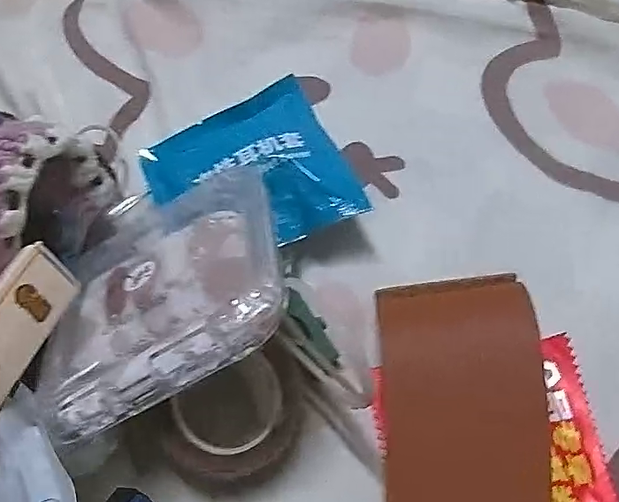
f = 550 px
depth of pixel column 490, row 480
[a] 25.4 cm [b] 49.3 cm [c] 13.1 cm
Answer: c
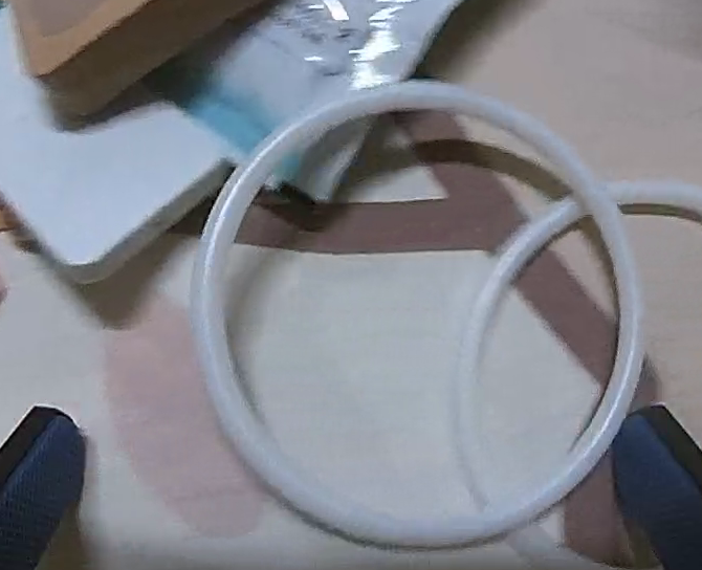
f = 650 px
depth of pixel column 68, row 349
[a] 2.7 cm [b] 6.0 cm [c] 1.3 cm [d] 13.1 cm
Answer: d
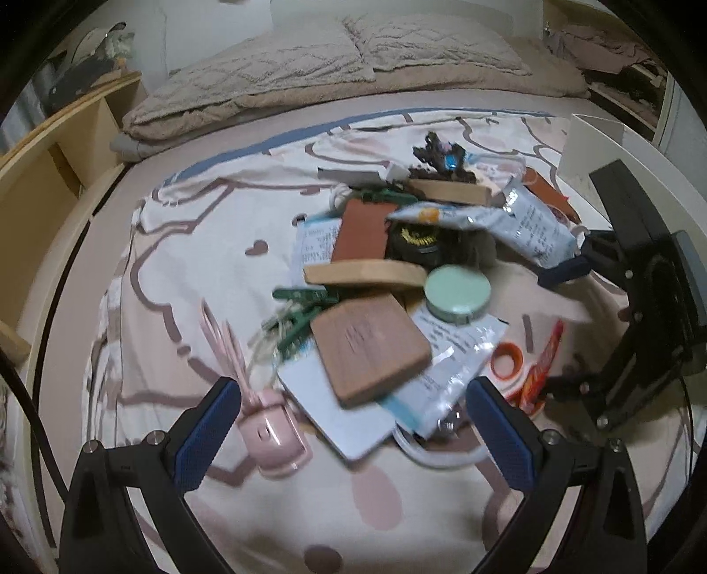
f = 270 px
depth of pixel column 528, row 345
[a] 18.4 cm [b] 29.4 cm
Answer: a
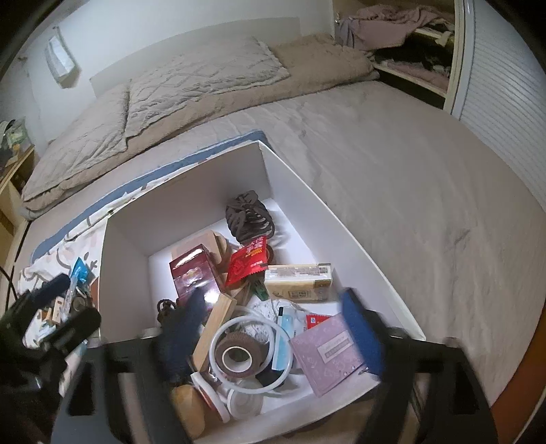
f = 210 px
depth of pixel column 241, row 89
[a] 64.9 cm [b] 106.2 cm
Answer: a
